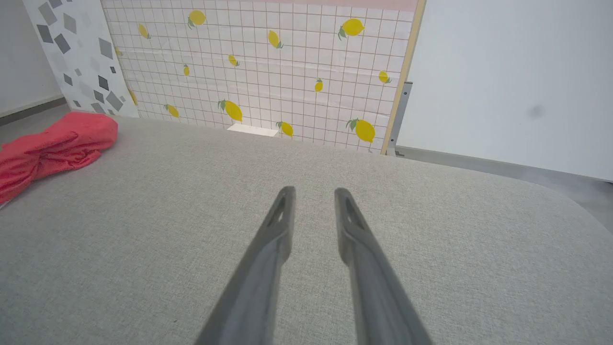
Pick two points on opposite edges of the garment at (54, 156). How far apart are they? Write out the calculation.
Real size ~ 6.6 cm
Edges: (43, 132), (62, 171)
Size in pixels = sqrt((62 - 43)**2 + (171 - 132)**2) = 43 px
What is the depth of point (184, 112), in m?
1.16
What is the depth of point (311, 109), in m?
0.97
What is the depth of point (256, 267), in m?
0.07
